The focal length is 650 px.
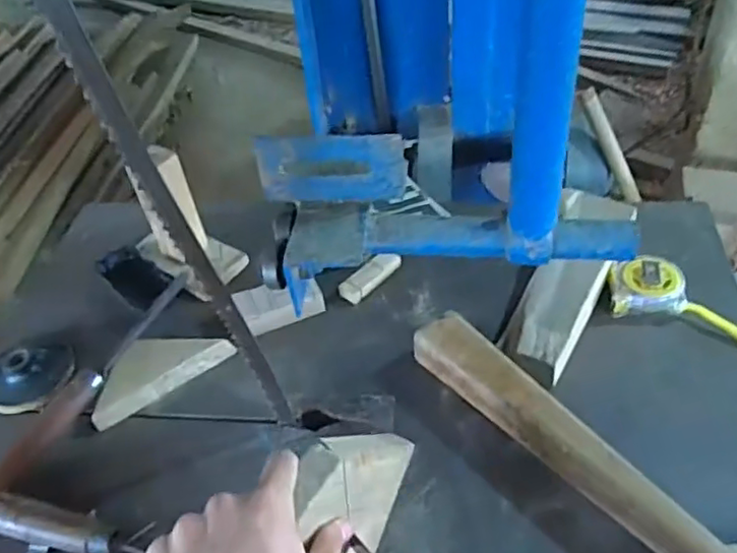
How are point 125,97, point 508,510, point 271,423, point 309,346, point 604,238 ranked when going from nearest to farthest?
point 604,238 < point 508,510 < point 271,423 < point 309,346 < point 125,97

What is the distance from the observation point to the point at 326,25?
907 millimetres

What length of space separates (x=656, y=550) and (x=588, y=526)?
0.051 metres

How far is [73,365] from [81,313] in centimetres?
8.5

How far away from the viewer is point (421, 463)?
563 mm

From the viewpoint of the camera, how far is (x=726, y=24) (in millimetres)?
1086

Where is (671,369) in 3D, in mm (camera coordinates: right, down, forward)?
(291, 89, 622)

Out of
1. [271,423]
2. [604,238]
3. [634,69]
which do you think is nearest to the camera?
[604,238]

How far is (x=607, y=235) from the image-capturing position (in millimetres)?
404

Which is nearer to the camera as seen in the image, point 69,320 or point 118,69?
point 69,320

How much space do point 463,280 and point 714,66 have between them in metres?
0.747

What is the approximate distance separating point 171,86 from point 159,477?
1.955m

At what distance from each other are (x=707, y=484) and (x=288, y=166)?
1.453 ft

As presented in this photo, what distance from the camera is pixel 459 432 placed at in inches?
22.74

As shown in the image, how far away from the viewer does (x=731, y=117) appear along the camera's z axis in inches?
45.74

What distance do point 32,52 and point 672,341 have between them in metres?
1.749

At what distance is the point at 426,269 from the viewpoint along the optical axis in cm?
72.7

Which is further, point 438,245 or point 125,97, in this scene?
point 125,97

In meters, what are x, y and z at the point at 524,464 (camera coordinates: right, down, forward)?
(0.132, 0.159, 0.550)

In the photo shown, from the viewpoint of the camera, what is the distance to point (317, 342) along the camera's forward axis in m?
0.673

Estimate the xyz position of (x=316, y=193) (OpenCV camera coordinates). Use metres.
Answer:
(-0.035, -0.057, 0.442)

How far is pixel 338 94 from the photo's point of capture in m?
0.975
